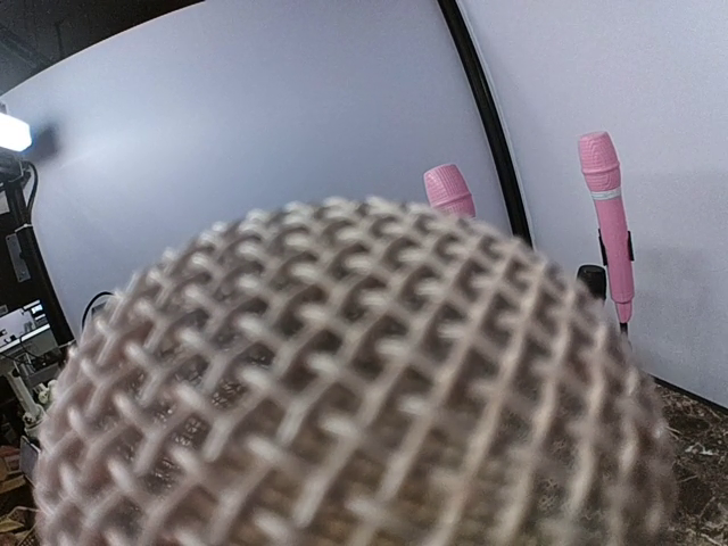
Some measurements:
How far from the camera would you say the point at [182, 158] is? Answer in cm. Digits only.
66.8

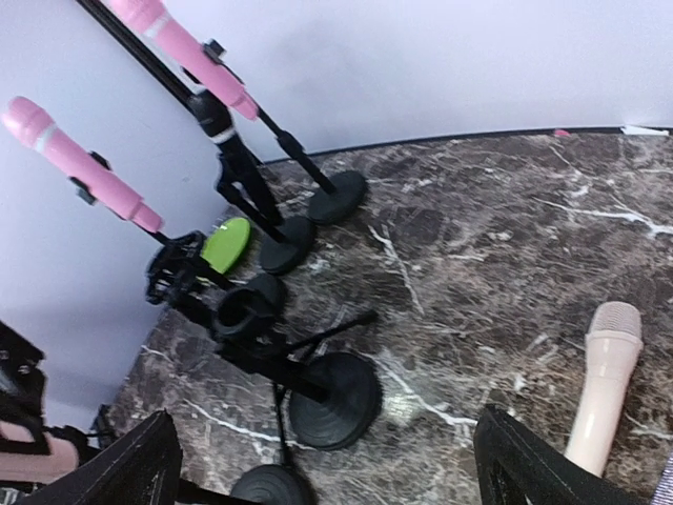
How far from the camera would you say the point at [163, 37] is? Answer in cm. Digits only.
31.9

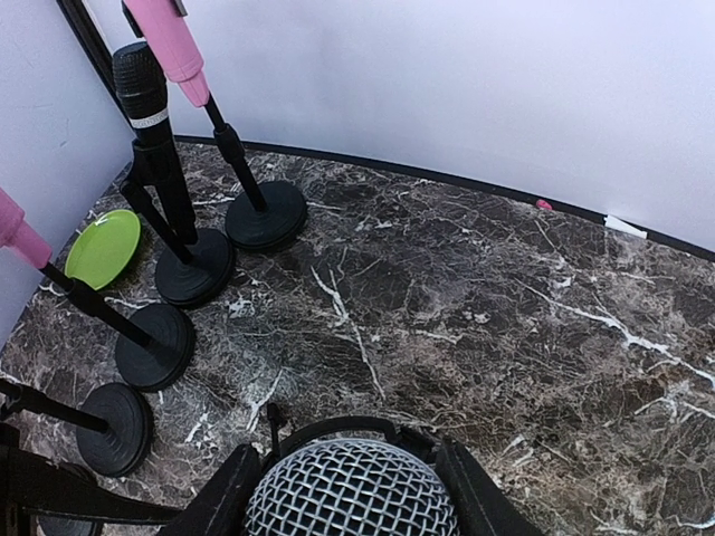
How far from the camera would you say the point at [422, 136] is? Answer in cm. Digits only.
46.1

